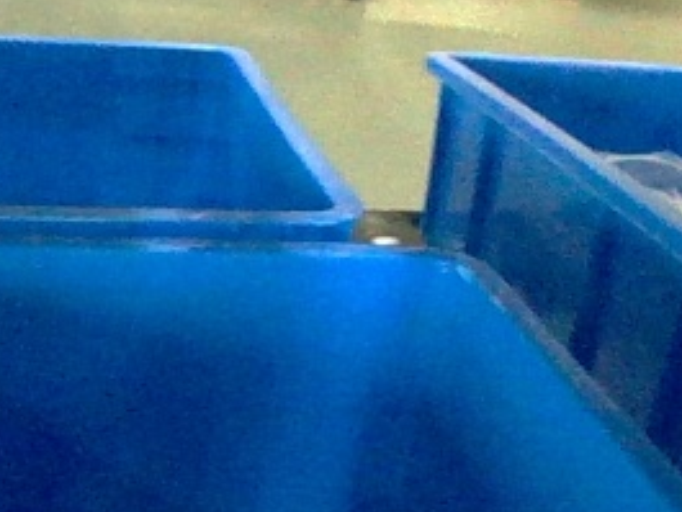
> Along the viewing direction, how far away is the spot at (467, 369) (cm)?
45.6 centimeters.
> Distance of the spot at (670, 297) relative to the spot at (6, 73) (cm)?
54.4 centimeters.
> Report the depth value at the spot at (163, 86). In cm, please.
85.1 centimeters.
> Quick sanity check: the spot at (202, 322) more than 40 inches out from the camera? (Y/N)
N.
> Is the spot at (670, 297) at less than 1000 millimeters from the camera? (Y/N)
Y.
